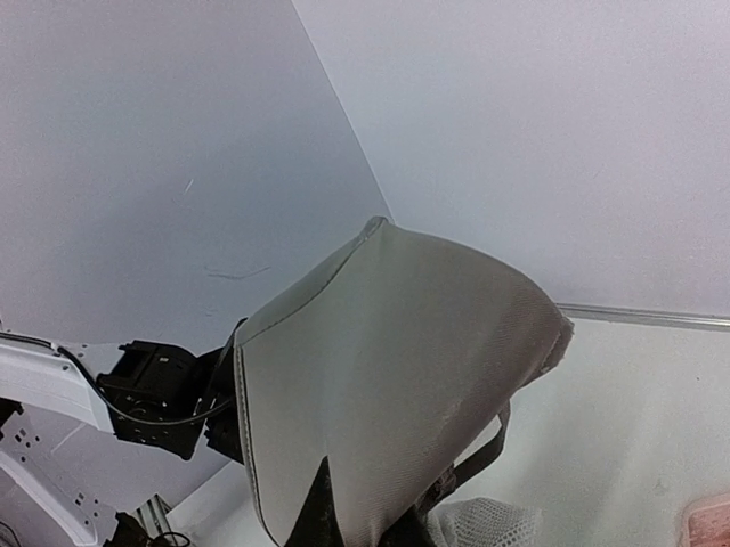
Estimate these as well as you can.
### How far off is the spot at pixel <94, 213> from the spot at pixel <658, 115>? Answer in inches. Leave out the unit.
32.9

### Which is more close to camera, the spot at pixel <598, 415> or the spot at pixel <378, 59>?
spot at pixel <598, 415>

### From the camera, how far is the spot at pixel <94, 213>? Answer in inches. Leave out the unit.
20.5

